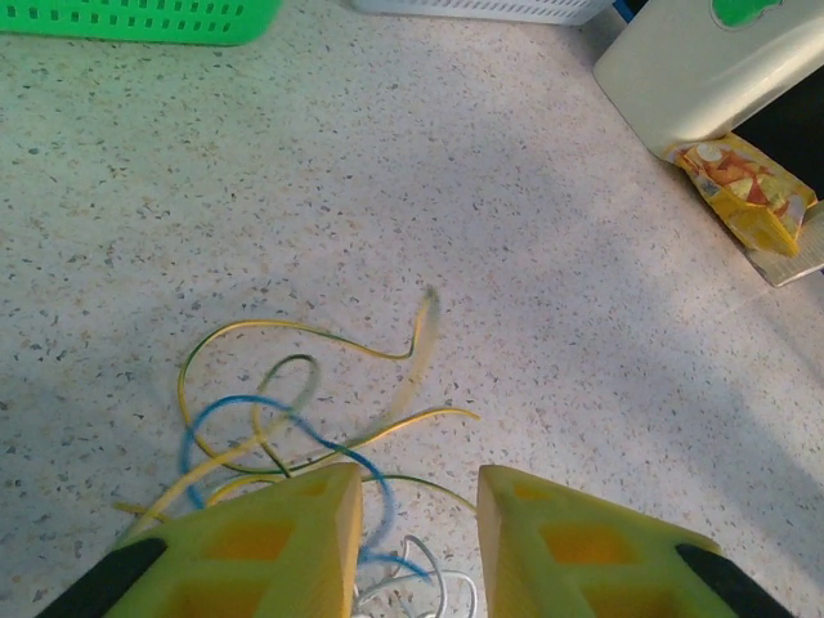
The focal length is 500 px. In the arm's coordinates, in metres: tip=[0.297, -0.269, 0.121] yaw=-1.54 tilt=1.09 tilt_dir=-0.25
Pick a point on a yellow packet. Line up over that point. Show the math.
Yellow packet: at (762, 202)
Where the gripper would land: (276, 547)
Gap right in the picture ≈ 0.346 m
Gap up in the picture ≈ 0.268 m
Picture right, in the arm's axes = (cos(yaw), sin(yaw)) = (cos(-1.54), sin(-1.54)) = (0.031, -1.000)
Picture up, in the arm's axes = (-sin(yaw), cos(yaw)) = (1.000, 0.031)
Move = gap right × picture right + gap up × picture up = 0.346 × (0.031, -1.000) + 0.268 × (1.000, 0.031) = (0.279, -0.338) m
New position = tip + move = (0.297, -0.269) + (0.279, -0.338) = (0.576, -0.607) m
Distance to move = √(0.279² + (-0.338)²) = 0.438 m
Lined up before the move (within 0.02 m)? 0.438 ≥ 0.02, so no
